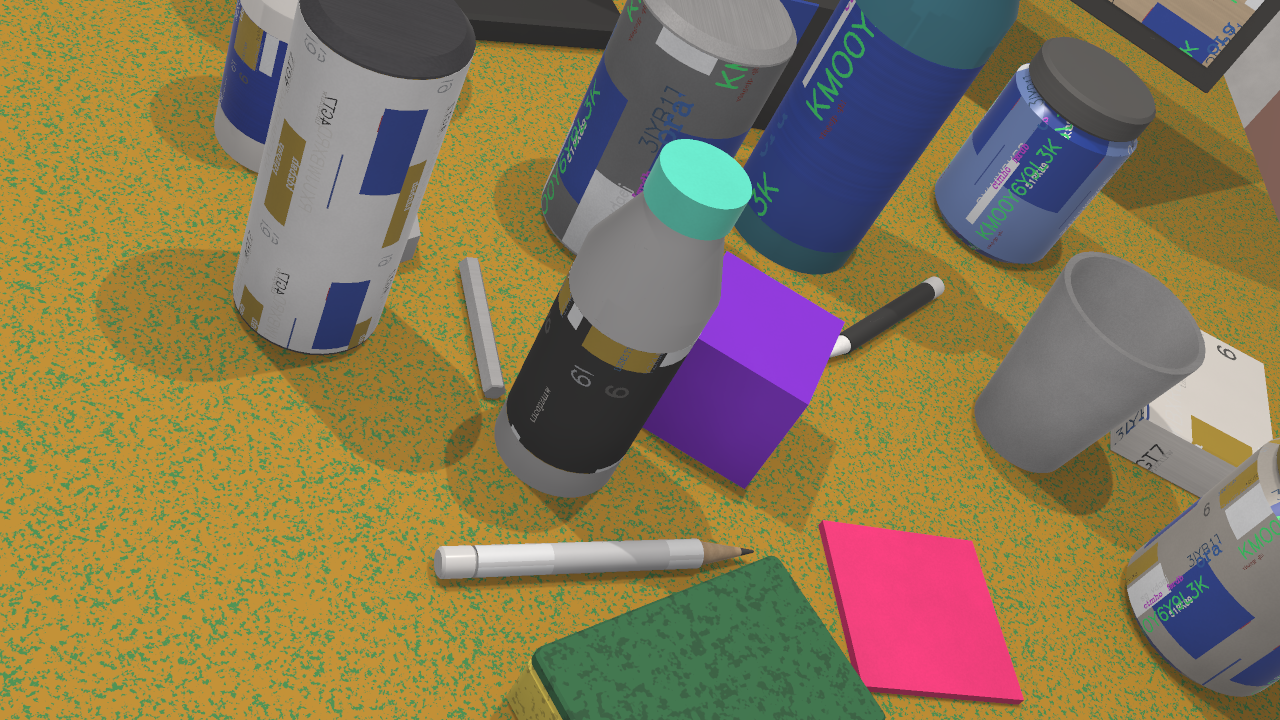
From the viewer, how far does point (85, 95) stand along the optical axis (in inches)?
19.49

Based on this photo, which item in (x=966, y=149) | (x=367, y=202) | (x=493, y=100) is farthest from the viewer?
(x=966, y=149)

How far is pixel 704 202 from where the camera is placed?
0.369 m

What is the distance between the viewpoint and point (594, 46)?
0.649 metres

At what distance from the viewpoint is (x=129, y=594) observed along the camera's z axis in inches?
14.65

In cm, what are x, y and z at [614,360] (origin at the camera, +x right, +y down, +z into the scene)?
(-0.8, 0.0, 40.4)

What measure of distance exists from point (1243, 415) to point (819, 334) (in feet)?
0.849

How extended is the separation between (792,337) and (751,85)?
0.095 meters

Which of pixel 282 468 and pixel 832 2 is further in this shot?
pixel 832 2

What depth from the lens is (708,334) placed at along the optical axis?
46.0cm

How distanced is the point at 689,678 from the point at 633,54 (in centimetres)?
23.0

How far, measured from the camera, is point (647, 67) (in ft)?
1.557

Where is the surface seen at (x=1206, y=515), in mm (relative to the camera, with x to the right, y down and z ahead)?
(222, 61, 500)

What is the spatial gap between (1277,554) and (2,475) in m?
0.435

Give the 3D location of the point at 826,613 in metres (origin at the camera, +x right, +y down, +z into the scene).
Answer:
(0.069, 0.093, 0.468)

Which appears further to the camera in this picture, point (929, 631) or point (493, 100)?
point (493, 100)

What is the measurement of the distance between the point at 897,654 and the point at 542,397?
16.2 centimetres

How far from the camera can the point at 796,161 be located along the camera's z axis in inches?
22.09

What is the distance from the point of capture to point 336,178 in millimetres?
391

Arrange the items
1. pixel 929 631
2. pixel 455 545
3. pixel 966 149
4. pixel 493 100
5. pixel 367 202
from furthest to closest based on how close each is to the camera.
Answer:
1. pixel 966 149
2. pixel 493 100
3. pixel 929 631
4. pixel 455 545
5. pixel 367 202

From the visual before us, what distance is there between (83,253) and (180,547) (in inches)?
4.86

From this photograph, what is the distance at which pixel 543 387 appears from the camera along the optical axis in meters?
0.427

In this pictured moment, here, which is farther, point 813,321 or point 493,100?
point 493,100
